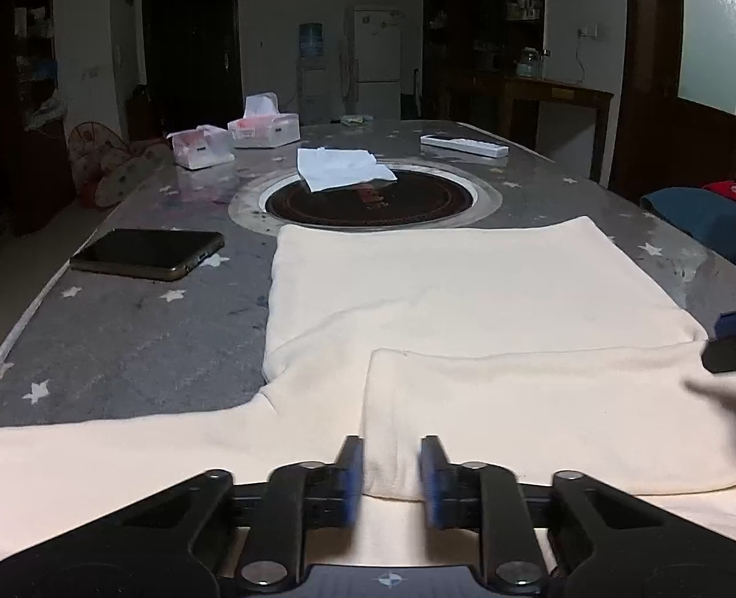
Operator: Estimate how far from the lens the dark phone at pixel (149, 254) is. [centimetres]
Robot: 35.9
Operator: How far away from the viewer does the point at (419, 15) sit (centimetres)?
Robot: 418.8
Operator: Of the two, the white paper at pixel (340, 169) and the round inset cooktop at pixel (372, 201), which is closest to the camera?
Robot: round inset cooktop
Operator: Is the point at (236, 278) more in the foreground than the cream long-sleeved shirt at pixel (449, 304)? Reply YES or NO.
Robot: NO
Operator: quick q: the remote at pixel (463, 146) under 140 cm from the cam? Reply YES or NO.
Robot: YES
